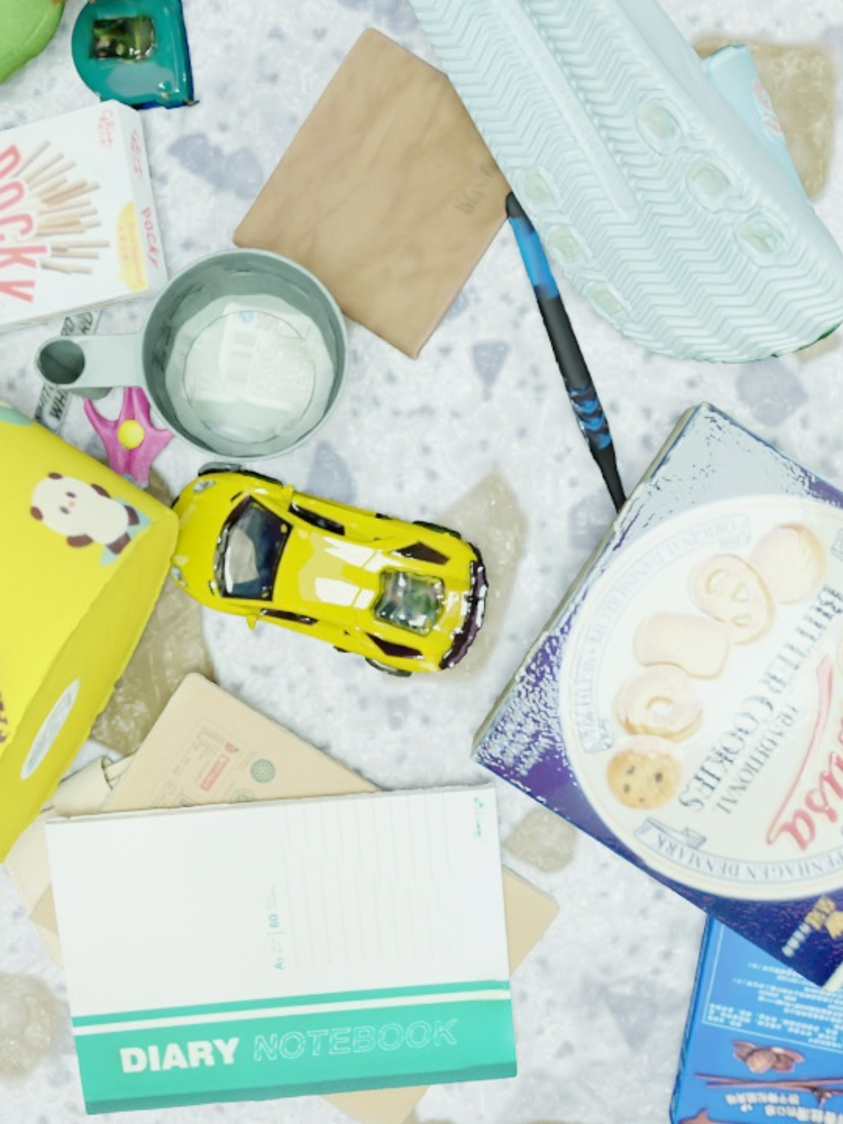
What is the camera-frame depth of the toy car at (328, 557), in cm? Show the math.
Edge pixels: (172, 507), (486, 600)
Real span across the view ≈ 15.0 cm
Apparent span = √((486 - 172)² + (600 - 507)²) = 327 px
Focal length ≈ 1430 px
Distance from the camera = focal length · real span / apparent span = 1430 · 15.0 / 327 = 65.6 cm
